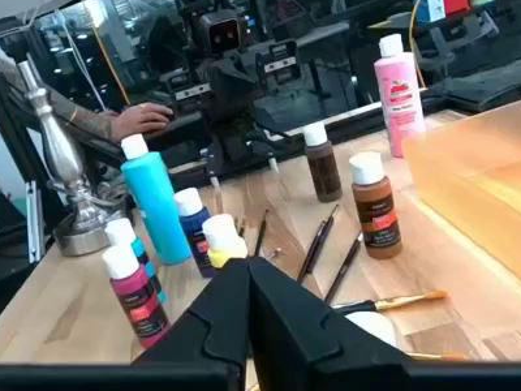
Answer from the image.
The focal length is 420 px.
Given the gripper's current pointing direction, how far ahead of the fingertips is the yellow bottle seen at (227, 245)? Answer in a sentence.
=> I'd say 0.223 m.
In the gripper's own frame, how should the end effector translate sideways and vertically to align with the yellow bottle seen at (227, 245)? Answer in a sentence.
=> It's 0.002 m to the right and 0.105 m down.
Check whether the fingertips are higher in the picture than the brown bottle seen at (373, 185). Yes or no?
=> No.
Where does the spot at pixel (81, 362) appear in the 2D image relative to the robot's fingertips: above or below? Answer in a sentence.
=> In the 2D image, the spot at pixel (81, 362) is below the robot's fingertips.
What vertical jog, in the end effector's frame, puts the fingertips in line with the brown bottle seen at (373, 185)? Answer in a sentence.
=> The up/down move of the end effector in its own frame that lines it up with the brown bottle seen at (373, 185) is 0.065 m down.
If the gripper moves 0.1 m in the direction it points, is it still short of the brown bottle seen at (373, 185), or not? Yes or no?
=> Yes.
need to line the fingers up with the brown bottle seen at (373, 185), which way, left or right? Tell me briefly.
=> Right.
